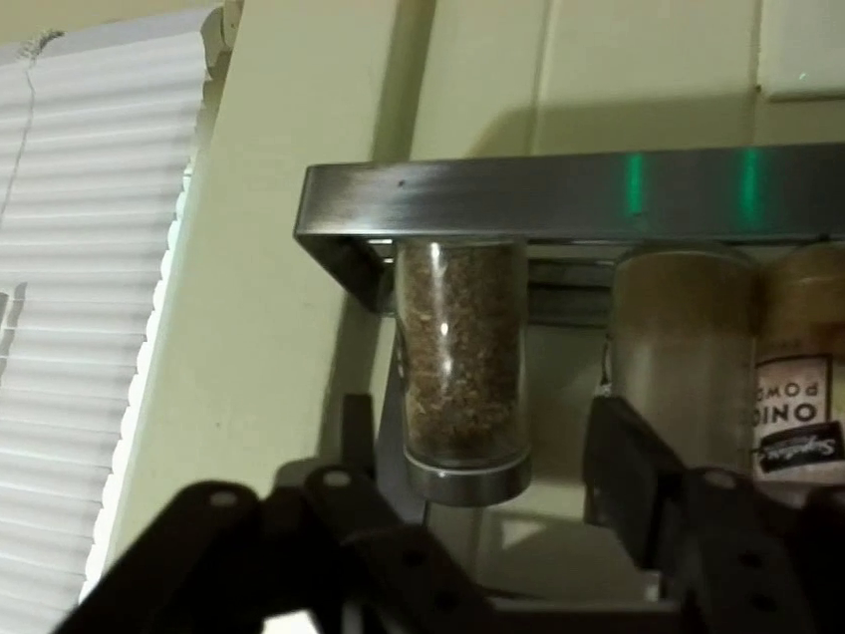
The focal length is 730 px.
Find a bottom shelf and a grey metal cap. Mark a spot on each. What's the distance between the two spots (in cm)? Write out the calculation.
Bottom shelf: pixel (498, 194), depth: about 21.6 cm
Grey metal cap: pixel (469, 481), depth: about 23.8 cm
Gap in the image plane: about 8.9 cm
Depth gap = 23.8 - 21.6 = 2.2 cm
Distance = sqrt(gap in the image plane^2 + depth gap^2) = sqrt(8.9^2 + 2.2^2) = 9.2 cm
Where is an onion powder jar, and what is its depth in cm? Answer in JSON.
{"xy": [822, 399], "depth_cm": 20.4}
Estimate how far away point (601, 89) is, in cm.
30.5
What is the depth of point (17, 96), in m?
0.573
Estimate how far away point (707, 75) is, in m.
0.290
